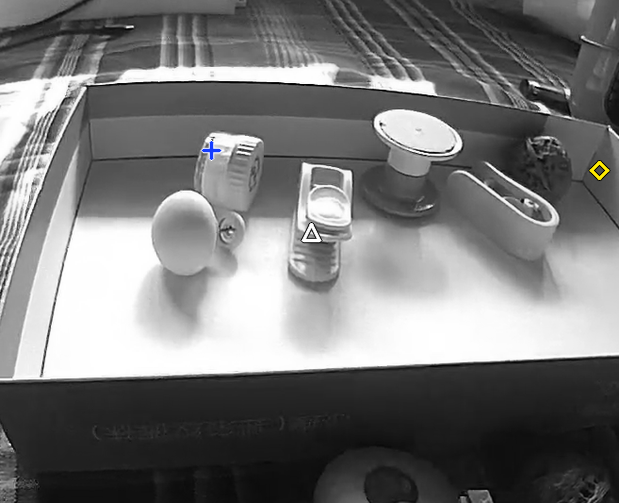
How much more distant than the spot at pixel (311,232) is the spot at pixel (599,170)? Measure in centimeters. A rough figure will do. 9cm.
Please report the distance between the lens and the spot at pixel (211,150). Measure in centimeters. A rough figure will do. 20cm.
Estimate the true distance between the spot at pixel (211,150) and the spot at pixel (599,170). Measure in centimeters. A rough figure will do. 19cm.
